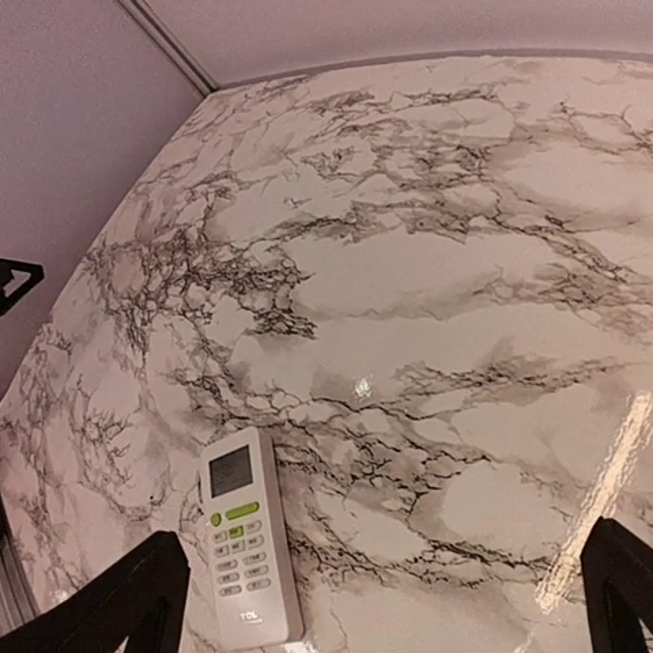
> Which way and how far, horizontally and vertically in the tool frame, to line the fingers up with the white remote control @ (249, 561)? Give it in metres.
0.076 left, 0.144 down
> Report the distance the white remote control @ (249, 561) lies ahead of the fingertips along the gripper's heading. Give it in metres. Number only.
0.094
